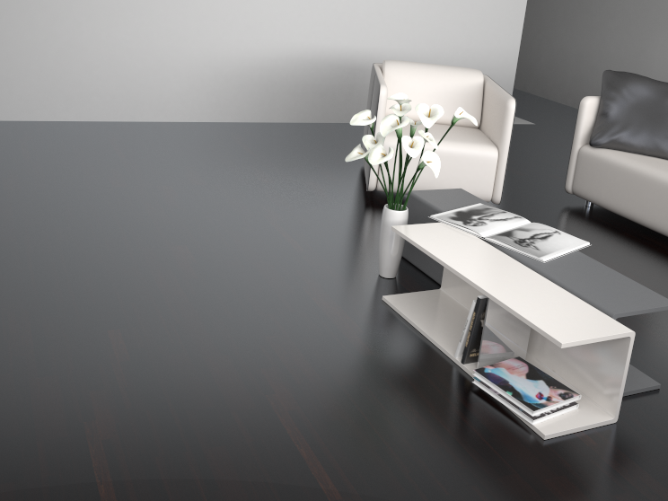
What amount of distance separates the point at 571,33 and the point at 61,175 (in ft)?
19.1

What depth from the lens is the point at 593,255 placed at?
401cm

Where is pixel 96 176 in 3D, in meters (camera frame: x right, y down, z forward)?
(-1.31, -0.41, 4.34)

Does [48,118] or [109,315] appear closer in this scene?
[109,315]

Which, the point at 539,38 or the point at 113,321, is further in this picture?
the point at 539,38

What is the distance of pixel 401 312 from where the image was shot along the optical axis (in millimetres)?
3125

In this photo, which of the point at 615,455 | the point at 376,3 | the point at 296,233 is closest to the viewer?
the point at 615,455

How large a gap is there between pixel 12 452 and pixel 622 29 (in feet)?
22.8

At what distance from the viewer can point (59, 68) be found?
206 inches

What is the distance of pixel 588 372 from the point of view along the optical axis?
2.66m

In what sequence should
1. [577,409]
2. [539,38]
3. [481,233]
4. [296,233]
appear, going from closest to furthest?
[577,409] → [481,233] → [296,233] → [539,38]

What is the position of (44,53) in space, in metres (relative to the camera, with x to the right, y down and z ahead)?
(-1.94, -1.31, 5.16)

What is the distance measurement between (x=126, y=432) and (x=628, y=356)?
59.3 inches

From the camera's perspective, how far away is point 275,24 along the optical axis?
5732 mm

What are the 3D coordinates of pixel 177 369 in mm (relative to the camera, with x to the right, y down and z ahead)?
(-498, 372, 2603)

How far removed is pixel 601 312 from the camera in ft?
8.46

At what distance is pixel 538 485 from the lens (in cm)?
227

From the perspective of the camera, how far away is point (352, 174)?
16.1 feet

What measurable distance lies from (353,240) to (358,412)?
1454 mm

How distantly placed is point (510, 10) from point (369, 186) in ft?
9.89

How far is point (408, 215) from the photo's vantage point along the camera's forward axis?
3377 mm

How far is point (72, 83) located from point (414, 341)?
347 centimetres

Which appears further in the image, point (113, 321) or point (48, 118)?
point (48, 118)
